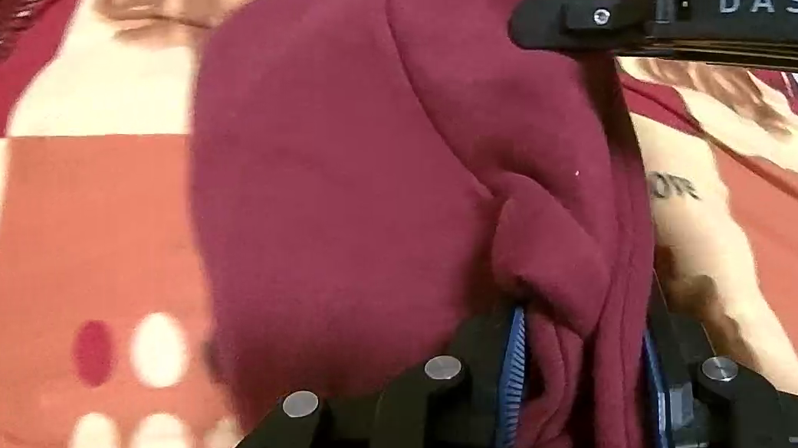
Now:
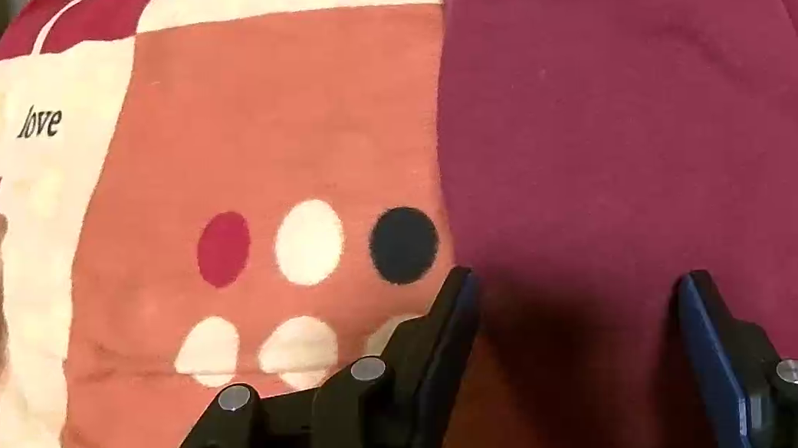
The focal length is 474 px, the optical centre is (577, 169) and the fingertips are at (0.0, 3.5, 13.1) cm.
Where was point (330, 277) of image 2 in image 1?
[177, 380]
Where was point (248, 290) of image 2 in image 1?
[117, 389]
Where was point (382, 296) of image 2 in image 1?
[217, 399]
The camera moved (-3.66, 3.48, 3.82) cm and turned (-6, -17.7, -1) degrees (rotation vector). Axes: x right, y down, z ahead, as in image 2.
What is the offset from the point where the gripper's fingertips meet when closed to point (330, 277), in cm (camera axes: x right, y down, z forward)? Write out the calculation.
Same point in image 1: (177, 380)
Lens distortion: too large to triangulate
Depth by eye ≈ 16.0 cm
Right of the camera ≈ -9.4 cm
Down from the camera ≈ 4.1 cm
Offset = (right, down, depth) − fingertips = (-9.4, 4.1, 16.0) − (0.0, 3.5, 13.1) = (-9.4, 0.6, 2.9) cm
Is that point where the fingertips would close? no
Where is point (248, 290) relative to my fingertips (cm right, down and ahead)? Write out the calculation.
Same point in image 1: (117, 389)
Lens distortion: too large to triangulate
Depth by eye ≈ 14.9 cm
Right of the camera ≈ -12.9 cm
Down from the camera ≈ 4.7 cm
Offset = (right, down, depth) − fingertips = (-12.9, 4.7, 14.9) − (0.0, 3.5, 13.1) = (-12.9, 1.2, 1.8) cm
Is that point where the fingertips would close? no
